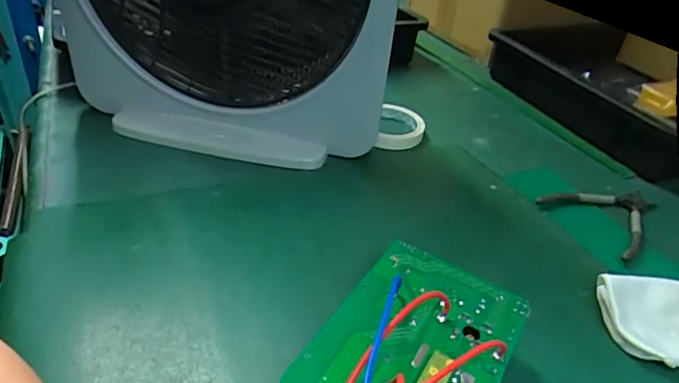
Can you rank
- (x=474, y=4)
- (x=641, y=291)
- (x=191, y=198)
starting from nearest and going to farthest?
(x=641, y=291)
(x=191, y=198)
(x=474, y=4)

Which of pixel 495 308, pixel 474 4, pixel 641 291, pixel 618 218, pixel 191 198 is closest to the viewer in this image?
pixel 495 308

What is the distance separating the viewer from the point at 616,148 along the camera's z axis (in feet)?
2.114

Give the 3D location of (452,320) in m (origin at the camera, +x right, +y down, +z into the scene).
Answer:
(0.077, 0.088, 0.343)

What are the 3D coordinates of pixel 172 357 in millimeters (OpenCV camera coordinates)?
(-120, 119, 359)

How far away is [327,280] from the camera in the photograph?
0.441m

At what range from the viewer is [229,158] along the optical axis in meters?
0.568

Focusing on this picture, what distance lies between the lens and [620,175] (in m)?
0.650

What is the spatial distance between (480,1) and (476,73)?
0.412ft

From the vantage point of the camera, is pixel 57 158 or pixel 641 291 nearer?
pixel 641 291

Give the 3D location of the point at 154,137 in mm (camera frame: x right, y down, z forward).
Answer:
(-212, -61, 573)

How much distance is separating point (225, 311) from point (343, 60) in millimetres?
277

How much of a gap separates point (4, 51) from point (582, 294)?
0.771m

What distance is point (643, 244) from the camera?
0.515 metres

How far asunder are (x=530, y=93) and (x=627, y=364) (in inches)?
21.11

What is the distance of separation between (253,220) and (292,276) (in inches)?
3.03

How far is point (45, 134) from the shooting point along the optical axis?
569 mm

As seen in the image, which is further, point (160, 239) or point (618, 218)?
point (618, 218)

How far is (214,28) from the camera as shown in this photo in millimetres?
482

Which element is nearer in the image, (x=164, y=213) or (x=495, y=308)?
(x=495, y=308)

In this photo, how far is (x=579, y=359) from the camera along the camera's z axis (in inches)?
15.47

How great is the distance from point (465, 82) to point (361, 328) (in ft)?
1.980

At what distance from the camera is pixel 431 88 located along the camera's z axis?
806 millimetres
